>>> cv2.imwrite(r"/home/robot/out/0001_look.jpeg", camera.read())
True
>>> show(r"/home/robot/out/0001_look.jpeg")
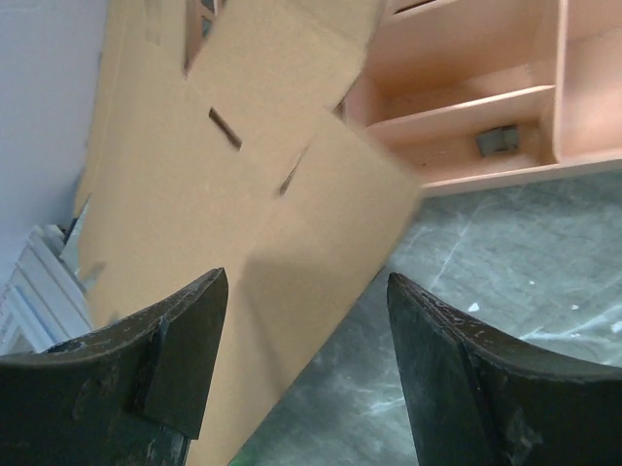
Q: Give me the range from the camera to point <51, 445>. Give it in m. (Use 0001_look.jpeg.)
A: 0.063
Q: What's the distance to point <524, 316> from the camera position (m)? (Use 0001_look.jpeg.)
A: 0.206
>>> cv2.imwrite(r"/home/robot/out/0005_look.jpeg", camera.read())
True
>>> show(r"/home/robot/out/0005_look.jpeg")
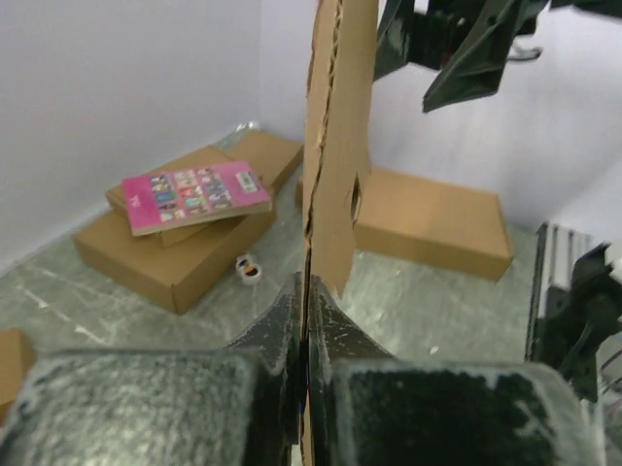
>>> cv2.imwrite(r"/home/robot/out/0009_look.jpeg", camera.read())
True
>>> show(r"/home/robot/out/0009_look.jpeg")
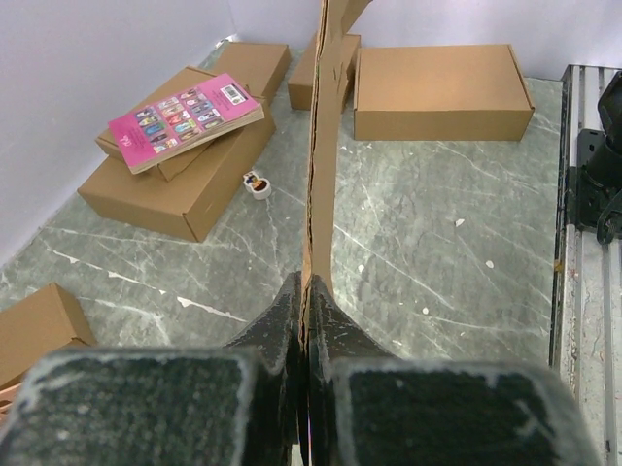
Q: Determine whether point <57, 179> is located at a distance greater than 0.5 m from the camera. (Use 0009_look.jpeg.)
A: yes
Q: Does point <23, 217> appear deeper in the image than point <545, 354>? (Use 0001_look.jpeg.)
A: yes
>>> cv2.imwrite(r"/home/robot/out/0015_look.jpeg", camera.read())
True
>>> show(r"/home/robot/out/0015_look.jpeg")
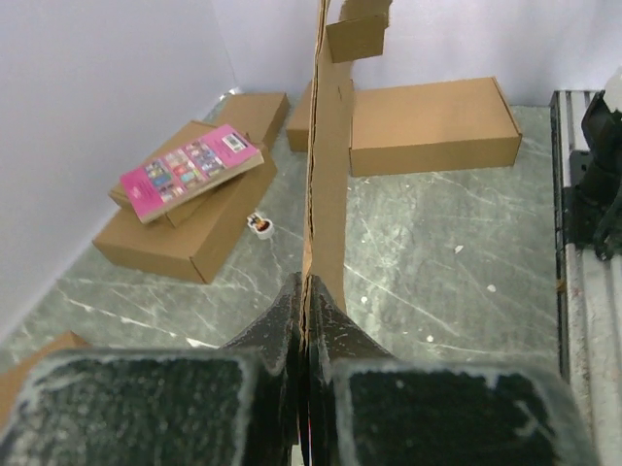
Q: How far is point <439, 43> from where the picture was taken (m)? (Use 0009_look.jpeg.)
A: 0.745
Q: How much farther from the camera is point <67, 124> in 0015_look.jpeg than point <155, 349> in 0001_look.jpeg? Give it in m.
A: 0.501
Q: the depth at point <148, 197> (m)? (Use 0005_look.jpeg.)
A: 0.550
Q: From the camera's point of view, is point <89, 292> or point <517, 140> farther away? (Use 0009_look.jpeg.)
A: point <517, 140>
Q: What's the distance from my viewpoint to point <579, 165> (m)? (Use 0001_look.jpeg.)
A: 0.165
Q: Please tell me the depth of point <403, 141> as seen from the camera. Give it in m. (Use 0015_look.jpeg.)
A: 0.601
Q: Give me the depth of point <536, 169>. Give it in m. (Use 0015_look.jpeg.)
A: 0.598
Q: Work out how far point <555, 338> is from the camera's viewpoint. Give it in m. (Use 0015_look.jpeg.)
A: 0.423
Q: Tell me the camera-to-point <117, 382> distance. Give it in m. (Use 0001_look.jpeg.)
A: 0.081
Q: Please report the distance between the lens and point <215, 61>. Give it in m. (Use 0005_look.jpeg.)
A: 0.772
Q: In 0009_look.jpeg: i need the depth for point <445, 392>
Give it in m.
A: 0.037
